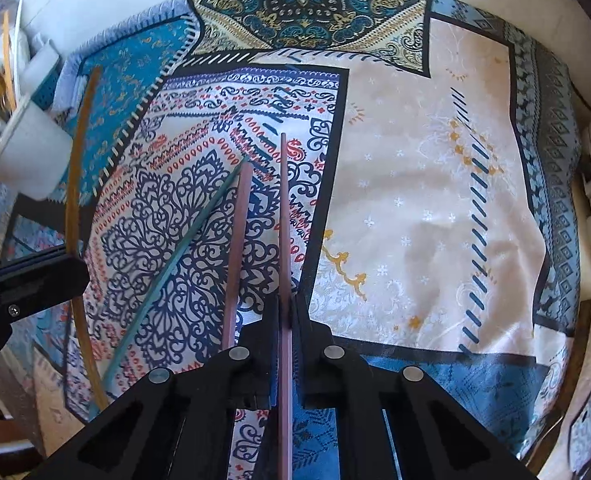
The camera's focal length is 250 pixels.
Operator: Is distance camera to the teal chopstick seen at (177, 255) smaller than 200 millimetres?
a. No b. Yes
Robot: b.
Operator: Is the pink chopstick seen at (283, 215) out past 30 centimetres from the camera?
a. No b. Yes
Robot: a.
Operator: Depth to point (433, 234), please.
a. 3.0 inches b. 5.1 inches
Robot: b.
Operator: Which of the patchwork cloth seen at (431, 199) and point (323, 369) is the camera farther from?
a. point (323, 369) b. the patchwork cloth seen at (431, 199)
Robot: b.
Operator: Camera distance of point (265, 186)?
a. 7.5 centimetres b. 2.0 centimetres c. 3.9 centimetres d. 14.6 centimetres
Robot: d.
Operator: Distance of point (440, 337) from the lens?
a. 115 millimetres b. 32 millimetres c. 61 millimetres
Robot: a.
